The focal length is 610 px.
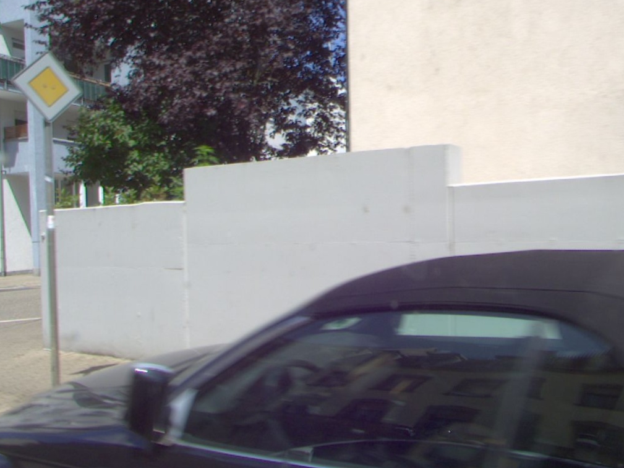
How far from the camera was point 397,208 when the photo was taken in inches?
201

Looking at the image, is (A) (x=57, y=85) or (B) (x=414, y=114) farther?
(B) (x=414, y=114)

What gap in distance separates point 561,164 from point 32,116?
22597 millimetres

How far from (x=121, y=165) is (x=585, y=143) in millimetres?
6649

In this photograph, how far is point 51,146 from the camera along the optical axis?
24.7 meters

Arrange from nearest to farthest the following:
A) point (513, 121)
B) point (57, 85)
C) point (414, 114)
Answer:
1. point (57, 85)
2. point (513, 121)
3. point (414, 114)

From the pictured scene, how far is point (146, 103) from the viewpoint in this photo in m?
9.22

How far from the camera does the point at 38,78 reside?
5.29 metres

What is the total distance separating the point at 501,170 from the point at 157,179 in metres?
4.16

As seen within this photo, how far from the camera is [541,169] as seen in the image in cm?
629

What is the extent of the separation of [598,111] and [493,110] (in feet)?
3.59

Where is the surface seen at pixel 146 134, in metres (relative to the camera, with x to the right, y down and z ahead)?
(-2.39, -1.40, 9.24)

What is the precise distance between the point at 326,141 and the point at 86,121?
4622mm

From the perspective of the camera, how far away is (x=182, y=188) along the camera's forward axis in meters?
8.06

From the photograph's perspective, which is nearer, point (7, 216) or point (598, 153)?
point (598, 153)

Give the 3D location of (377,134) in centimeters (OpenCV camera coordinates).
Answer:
(81, -115, 726)

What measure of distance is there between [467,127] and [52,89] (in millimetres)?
4125

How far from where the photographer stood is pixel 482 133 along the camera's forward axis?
6634 mm

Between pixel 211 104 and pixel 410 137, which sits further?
pixel 211 104

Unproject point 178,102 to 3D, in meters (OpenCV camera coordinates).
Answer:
(-1.75, -1.69, 8.38)

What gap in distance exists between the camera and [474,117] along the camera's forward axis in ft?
21.9

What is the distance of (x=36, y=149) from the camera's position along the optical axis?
24.2m

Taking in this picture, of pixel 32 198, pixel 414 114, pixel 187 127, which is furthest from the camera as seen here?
pixel 32 198
